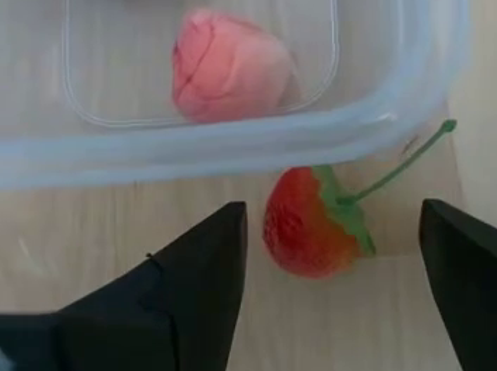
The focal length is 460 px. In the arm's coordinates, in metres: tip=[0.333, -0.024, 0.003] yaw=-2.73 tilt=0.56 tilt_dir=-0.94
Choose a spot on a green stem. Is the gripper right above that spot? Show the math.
Green stem: pixel (406, 162)
Where the gripper would land: (333, 218)
Gap right in the image ≈ 0.018 m
Gap up in the image ≈ 0.015 m
Image right, in the arm's axes = (cos(yaw), sin(yaw)) = (cos(-2.73), sin(-2.73)) = (-0.916, -0.400)
Image up, in the arm's axes = (-sin(yaw), cos(yaw)) = (0.400, -0.916)
Move = gap right · image right + gap up · image up = 0.018 · (-0.916, -0.400) + 0.015 · (0.400, -0.916) = (-0.010, -0.021) m
New position = tip + move = (0.333, -0.024) + (-0.010, -0.021) = (0.323, -0.045) m
Distance to move = √((-0.010)² + (-0.021)²) = 0.023 m
Lined up (within 0.02 m)? 0.023 ≥ 0.02, so no
